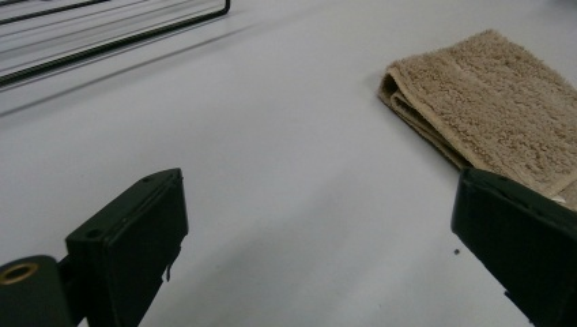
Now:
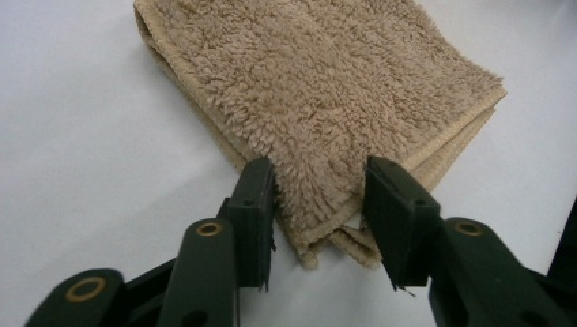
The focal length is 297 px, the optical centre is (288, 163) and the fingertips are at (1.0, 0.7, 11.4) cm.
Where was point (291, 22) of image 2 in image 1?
[472, 83]
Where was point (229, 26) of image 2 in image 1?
[440, 86]
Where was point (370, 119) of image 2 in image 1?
[545, 141]
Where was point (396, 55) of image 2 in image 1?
[547, 102]
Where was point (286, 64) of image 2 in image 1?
[483, 108]
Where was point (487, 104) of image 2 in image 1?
out of view
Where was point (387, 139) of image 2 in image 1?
[560, 153]
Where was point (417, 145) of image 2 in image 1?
out of view
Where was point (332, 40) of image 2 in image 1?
[499, 93]
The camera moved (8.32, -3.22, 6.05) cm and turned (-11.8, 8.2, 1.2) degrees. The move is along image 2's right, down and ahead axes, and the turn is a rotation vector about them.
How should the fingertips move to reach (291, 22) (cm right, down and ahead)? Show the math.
Same point in image 1: (472, 83)
Lens distortion: small
Without the rotation = (472, 83) rotated by (11.8, -8.2, -1.2) degrees = (427, 18)
Shift in x = 427 - 291 = 136 px
Pixels from centre = 427 - 288 = 139 px
Depth = (focal length * move right - pixels from centre * move ahead) / shift = (297 * 8.32 - 139 * 6.05) / 136 = (2471.04 - 840.95) / 136 = 1630.09 / 136 = 12.0 cm
Right of the camera = (x - centre x) * depth / focal length = (291 - 288) * 12.0 / 297 = 0.1 cm
Down from the camera = (y - centre y) * depth / focal length = (22 - 163) * 12.0 / 297 = -5.7 cm
From the fingertips = (right, down, depth) - fingertips = (0.1, -5.7, 12.0) - (1.0, 0.7, 11.4) = (-0.9, -6.4, 0.6) cm
Between the fingers? no
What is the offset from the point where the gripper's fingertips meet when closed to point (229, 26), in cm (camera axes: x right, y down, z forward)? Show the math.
Same point in image 1: (440, 86)
Lens distortion: small
Without the rotation = (440, 86) rotated by (11.8, -8.2, -1.2) degrees = (397, 20)
Shift in x = 397 - 229 = 168 px
Pixels from centre = 397 - 288 = 109 px
Depth = (focal length * move right - pixels from centre * move ahead) / shift = (297 * 8.32 - 109 * 6.05) / 168 = (2471.04 - 659.45) / 168 = 1811.59 / 168 = 10.8 cm
Right of the camera = (x - centre x) * depth / focal length = (229 - 288) * 10.8 / 297 = -2.1 cm
Down from the camera = (y - centre y) * depth / focal length = (26 - 163) * 10.8 / 297 = -5.0 cm
From the fingertips = (right, down, depth) - fingertips = (-2.1, -5.0, 10.8) - (1.0, 0.7, 11.4) = (-3.1, -5.7, -0.6) cm
Between the fingers? no
